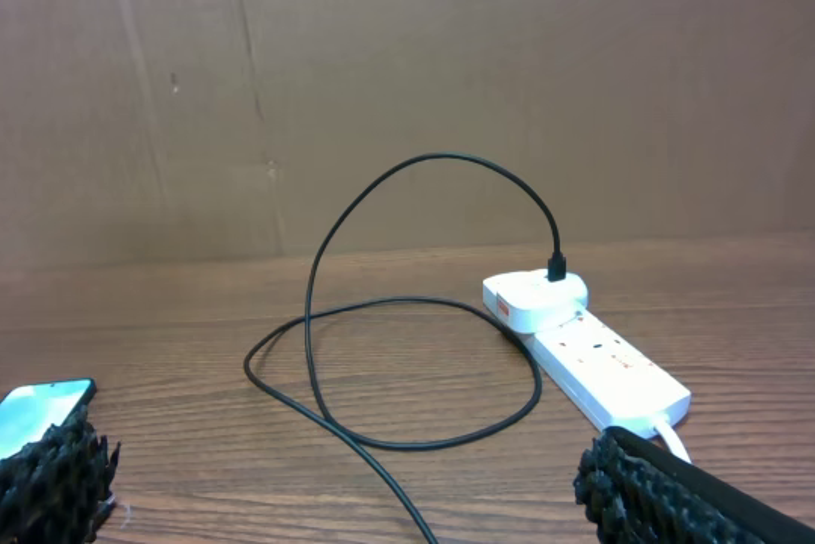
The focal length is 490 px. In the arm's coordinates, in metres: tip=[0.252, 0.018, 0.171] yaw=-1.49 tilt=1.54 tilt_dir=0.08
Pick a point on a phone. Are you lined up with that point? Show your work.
Phone: pixel (35, 407)
Where the gripper would land, going straight down: below the picture
Offset right in the picture ~ -0.285 m
Offset up in the picture ~ 0.236 m
Picture right, in the arm's axes = (cos(yaw), sin(yaw)) = (cos(-1.49), sin(-1.49)) = (0.081, -0.997)
Picture up, in the arm's axes = (-sin(yaw), cos(yaw)) = (0.997, 0.081)
Move = offset right * picture right + offset up * picture up = -0.285 * (0.081, -0.997) + 0.236 * (0.997, 0.081) = (0.212, 0.303) m
Goal = tip + move = (0.252, 0.018) + (0.212, 0.303) = (0.464, 0.321) m
Length of the move = sqrt(0.212**2 + 0.303**2) = 0.370 m
Lined up (within 0.02 m)? 0.370 >= 0.02, so no
